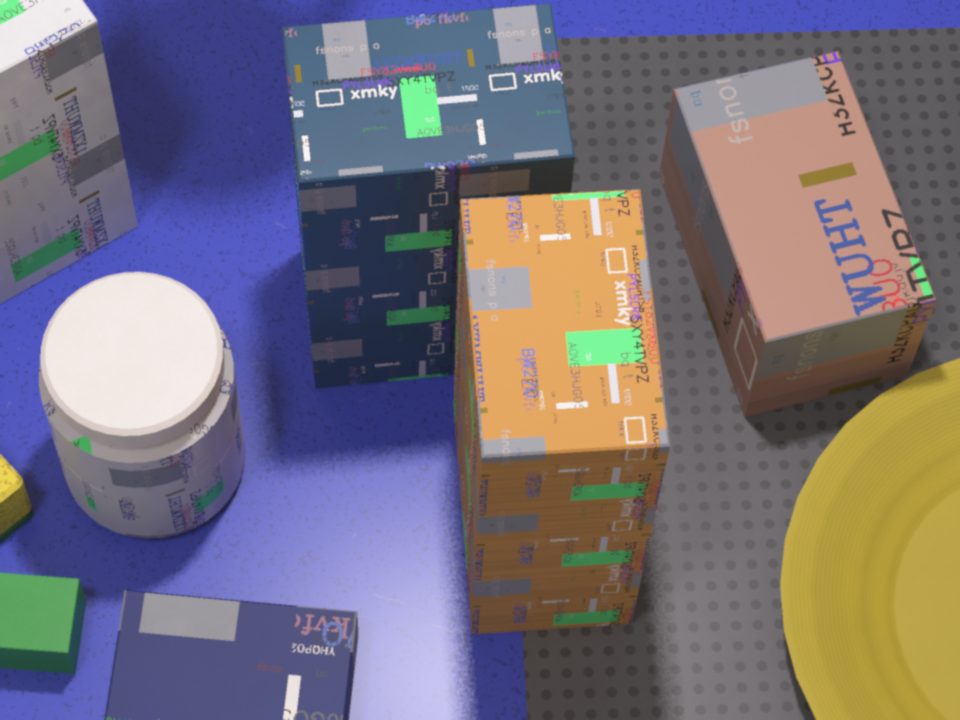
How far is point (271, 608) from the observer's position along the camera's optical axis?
1.003 metres

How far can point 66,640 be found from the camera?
1.000m

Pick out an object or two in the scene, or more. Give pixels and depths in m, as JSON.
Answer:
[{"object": "box", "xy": [556, 408], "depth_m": 0.881}]

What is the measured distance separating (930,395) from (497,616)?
199 mm

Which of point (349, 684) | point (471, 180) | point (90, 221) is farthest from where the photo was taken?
point (90, 221)

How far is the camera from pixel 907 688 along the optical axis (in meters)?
1.019

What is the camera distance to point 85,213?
42.10 inches

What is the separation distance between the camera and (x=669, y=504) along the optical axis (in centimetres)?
105.6

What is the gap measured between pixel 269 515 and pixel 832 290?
0.238m

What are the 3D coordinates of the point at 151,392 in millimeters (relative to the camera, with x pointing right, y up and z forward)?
(-119, -12, 961)

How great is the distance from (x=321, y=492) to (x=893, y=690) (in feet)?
0.778

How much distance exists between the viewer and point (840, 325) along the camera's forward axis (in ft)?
3.330

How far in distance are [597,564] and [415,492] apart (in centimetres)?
11.2

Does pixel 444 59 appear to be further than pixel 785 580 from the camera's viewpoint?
No

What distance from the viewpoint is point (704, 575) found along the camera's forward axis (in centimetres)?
104.3

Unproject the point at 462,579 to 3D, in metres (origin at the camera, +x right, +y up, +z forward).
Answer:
(-0.007, -0.086, 1.041)

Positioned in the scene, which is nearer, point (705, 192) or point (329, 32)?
point (329, 32)

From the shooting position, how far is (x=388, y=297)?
1007mm
